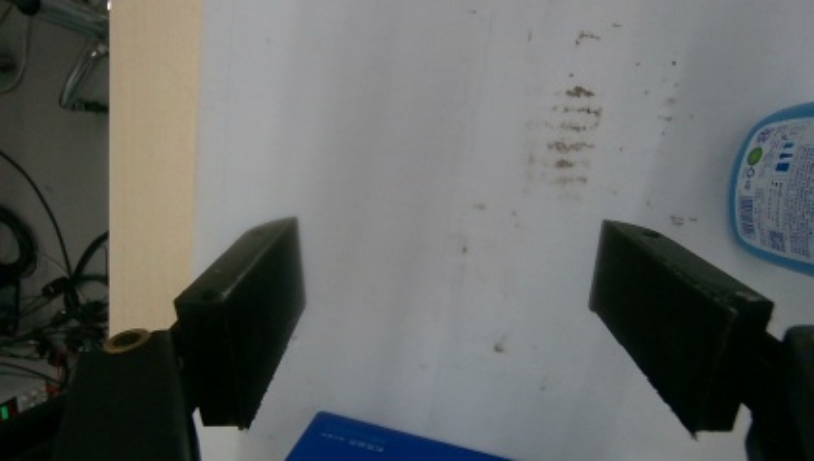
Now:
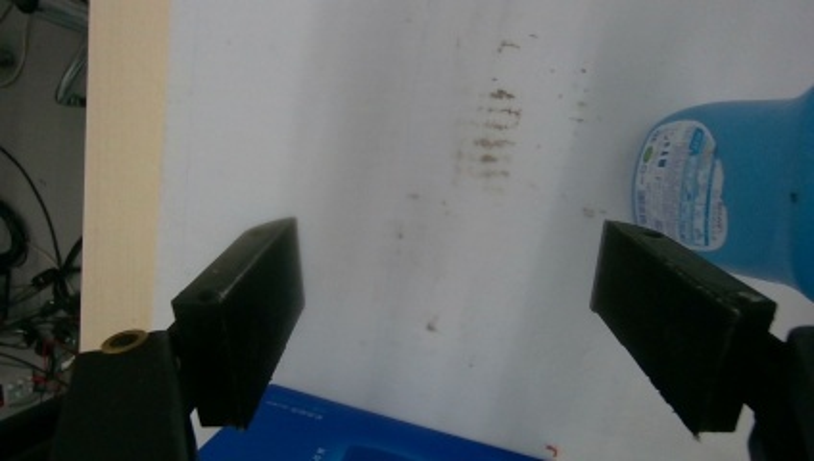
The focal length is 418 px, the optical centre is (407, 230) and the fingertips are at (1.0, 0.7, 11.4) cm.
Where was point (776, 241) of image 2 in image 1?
out of view
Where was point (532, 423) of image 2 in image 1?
[609, 449]
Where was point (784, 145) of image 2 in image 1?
out of view
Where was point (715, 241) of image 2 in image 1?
out of view
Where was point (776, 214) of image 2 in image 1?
out of view
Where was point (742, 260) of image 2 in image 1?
out of view
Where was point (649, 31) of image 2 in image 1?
[753, 16]
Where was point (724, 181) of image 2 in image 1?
out of view
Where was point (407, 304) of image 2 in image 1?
[472, 323]
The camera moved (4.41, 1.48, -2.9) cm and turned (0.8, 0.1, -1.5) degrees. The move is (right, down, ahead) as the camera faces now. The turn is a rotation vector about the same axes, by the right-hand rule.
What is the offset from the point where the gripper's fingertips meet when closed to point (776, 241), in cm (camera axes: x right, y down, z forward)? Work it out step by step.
Match in image 1: out of view, so can't triangulate
Depth by eye: about 15.6 cm
Right of the camera = (x - centre x) * depth / focal length = (776 - 407) * 15.6 / 418 = 13.8 cm
Down from the camera = (y - centre y) * depth / focal length = (241 - 230) * 15.6 / 418 = 0.4 cm
From the fingertips = (right, down, depth) - fingertips = (13.8, 0.4, 15.6) - (1.0, 0.7, 11.4) = (12.8, -0.3, 4.2) cm
Between the fingers? no
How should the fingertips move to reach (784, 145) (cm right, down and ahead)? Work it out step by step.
Match in image 1: out of view, so can't triangulate
Depth by eye: about 14.9 cm
Right of the camera: about 13.6 cm
Down from the camera: about -3.1 cm
From the fingertips = (right, down, depth) - fingertips = (13.6, -3.1, 14.9) - (1.0, 0.7, 11.4) = (12.6, -3.8, 3.5) cm
Between the fingers? no
